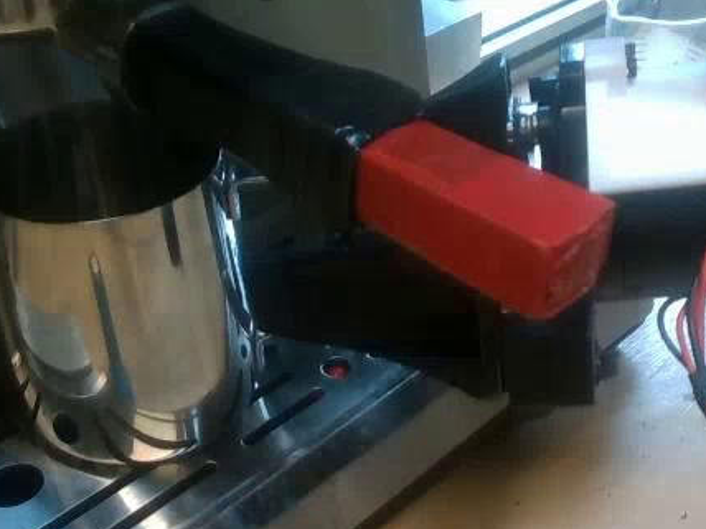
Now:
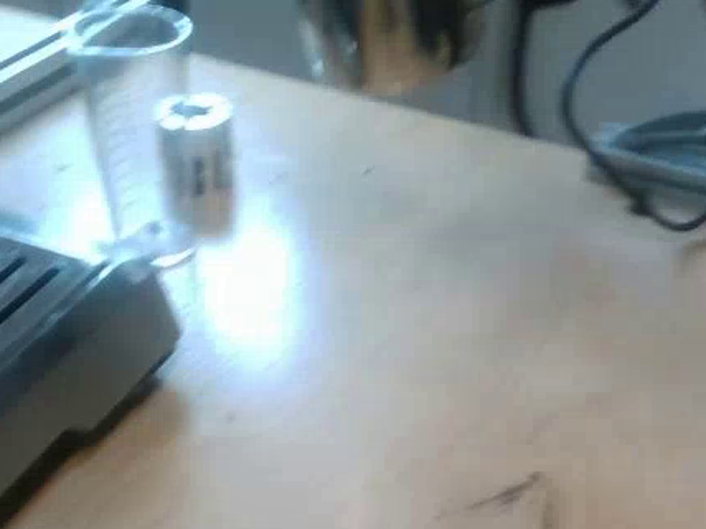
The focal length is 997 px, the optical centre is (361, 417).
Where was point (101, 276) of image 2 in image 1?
hidden
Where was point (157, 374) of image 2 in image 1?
[621, 345]
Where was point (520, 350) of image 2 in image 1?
out of view
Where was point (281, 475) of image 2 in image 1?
out of view
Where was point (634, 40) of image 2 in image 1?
out of view
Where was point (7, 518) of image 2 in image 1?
[468, 446]
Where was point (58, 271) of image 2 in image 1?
hidden
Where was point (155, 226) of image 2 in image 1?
hidden
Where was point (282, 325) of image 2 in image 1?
out of view
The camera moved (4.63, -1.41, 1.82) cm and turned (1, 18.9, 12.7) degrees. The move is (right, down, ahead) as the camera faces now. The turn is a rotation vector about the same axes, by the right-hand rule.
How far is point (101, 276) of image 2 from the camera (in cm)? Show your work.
Same point in image 1: hidden, so can't triangulate
Estimated depth ≈ 40.0 cm
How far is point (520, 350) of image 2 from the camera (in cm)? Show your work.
Same point in image 1: out of view, so can't triangulate
Estimated depth ≈ 47.5 cm
